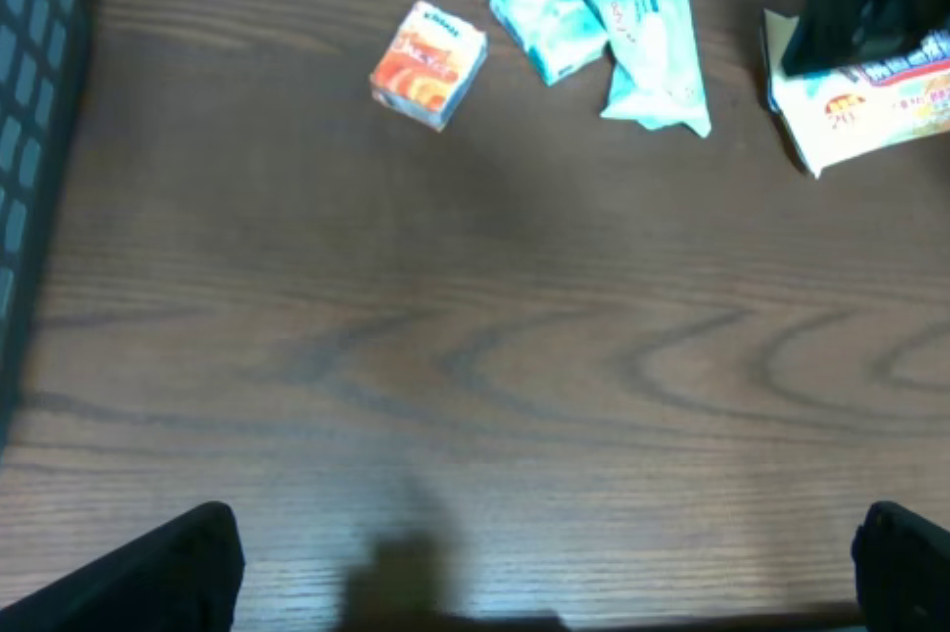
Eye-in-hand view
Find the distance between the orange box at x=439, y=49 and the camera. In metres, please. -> Maybe 0.421 metres.
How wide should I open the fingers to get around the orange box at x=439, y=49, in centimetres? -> I'd say 5.6 centimetres.
